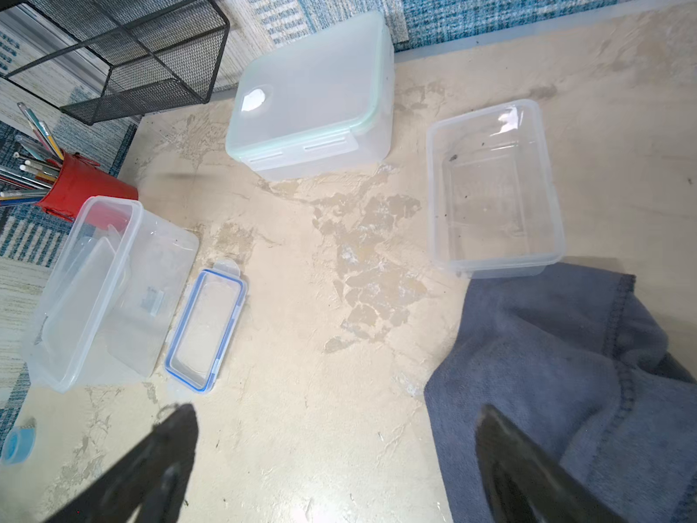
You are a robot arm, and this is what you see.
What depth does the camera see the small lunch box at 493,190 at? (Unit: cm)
Roughly 28.4 centimeters
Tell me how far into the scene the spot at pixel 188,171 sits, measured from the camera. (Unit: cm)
Roughly 49.8 centimeters
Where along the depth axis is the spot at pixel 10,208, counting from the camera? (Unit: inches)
Roughly 20.3 inches
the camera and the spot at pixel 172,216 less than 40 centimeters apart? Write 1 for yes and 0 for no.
0
